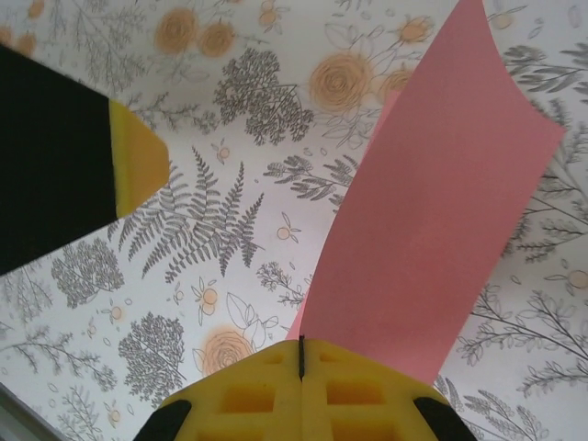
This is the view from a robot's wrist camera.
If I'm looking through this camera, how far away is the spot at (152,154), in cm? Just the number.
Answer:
13
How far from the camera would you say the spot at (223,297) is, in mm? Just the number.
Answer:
240
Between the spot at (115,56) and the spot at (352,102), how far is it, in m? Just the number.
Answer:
0.21
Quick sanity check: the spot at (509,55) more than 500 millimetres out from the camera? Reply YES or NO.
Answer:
NO
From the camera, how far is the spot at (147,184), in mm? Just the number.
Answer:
125
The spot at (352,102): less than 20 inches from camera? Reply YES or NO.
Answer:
YES
